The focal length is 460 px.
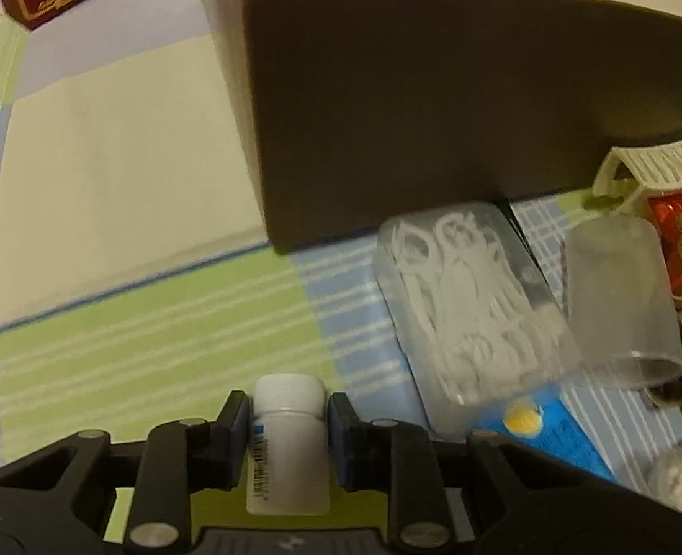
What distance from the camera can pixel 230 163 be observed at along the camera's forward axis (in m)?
0.221

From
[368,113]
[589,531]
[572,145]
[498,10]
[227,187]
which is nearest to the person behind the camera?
[589,531]

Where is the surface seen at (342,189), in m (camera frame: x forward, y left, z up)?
(0.172, -0.001, 0.033)

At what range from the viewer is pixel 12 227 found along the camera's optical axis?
0.195 meters

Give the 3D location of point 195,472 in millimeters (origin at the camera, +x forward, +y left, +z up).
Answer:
(93, 32, -44)

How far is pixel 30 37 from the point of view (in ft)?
0.899

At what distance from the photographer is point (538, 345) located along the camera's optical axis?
0.157m

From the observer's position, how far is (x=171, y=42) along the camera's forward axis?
268 millimetres

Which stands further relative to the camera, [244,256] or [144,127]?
[144,127]

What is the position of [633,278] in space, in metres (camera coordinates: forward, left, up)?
(0.178, -0.132, 0.001)

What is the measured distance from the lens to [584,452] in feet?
0.489

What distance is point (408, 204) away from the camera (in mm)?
195

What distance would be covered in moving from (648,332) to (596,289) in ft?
0.099

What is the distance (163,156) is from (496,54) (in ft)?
0.552

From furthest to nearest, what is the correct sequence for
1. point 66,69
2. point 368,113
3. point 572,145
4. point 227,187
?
point 66,69
point 227,187
point 572,145
point 368,113

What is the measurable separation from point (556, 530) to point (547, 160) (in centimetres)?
17.6

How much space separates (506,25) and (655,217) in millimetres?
150

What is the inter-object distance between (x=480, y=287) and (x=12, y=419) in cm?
19.9

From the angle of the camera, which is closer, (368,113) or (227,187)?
(368,113)

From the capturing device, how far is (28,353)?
6.55 inches

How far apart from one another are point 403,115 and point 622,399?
156 millimetres

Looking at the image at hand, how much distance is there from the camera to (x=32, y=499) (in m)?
0.056

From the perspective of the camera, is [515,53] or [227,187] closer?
[515,53]
